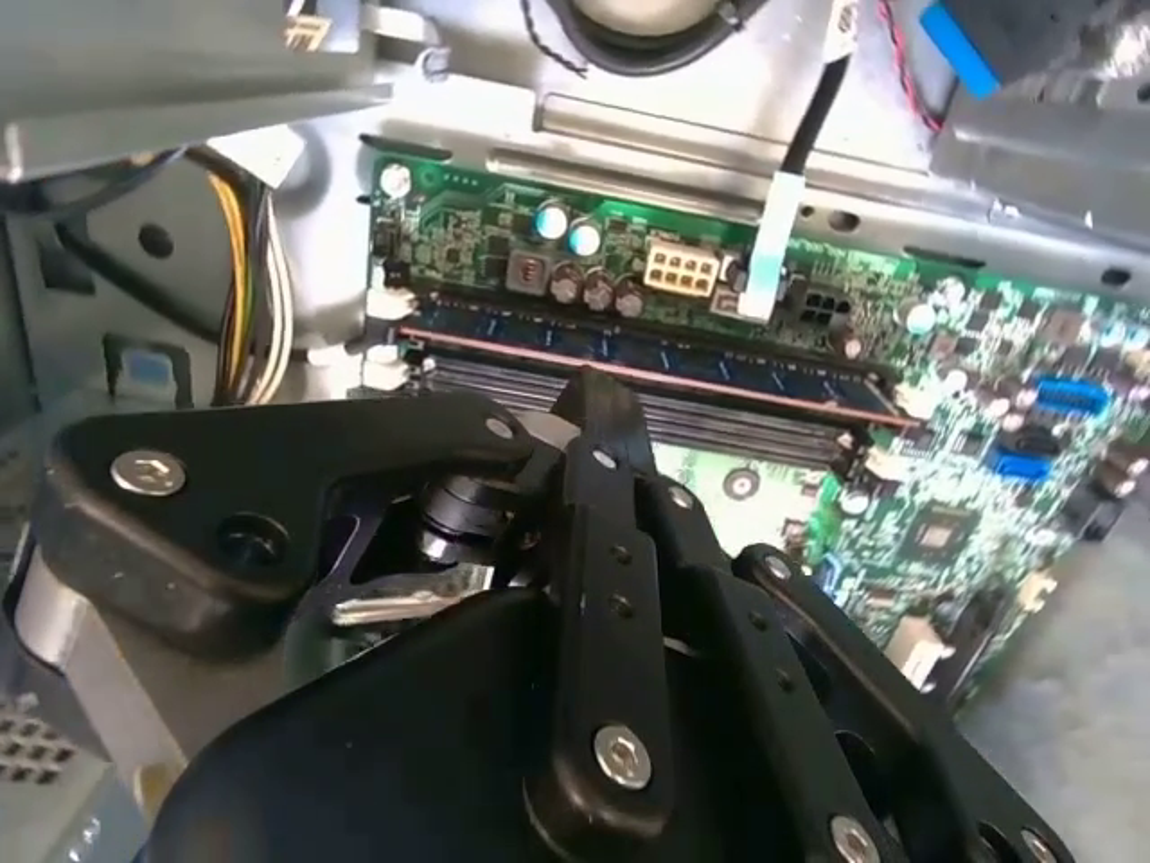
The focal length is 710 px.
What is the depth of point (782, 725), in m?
0.073
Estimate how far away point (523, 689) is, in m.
0.075
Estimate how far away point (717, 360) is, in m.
0.193
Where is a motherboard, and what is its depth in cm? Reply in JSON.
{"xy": [944, 367], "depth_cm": 21.3}
